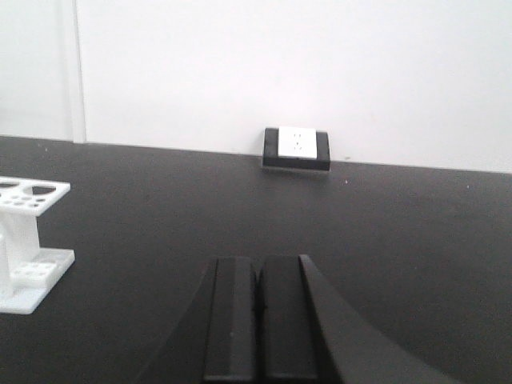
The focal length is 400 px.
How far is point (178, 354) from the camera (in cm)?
7.6
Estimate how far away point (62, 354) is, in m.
0.33
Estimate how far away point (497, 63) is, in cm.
87.4
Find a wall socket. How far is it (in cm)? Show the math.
Pixel: (296, 142)
Edges: (277, 141), (316, 144)
Size in pixels = √((316 - 277)² + (144 - 141)²) = 39 px
Actual size ≈ 8.4 cm
Distance = focal length · actual size / size in pixels = 400 · 8.4 / 39 = 86.2 cm
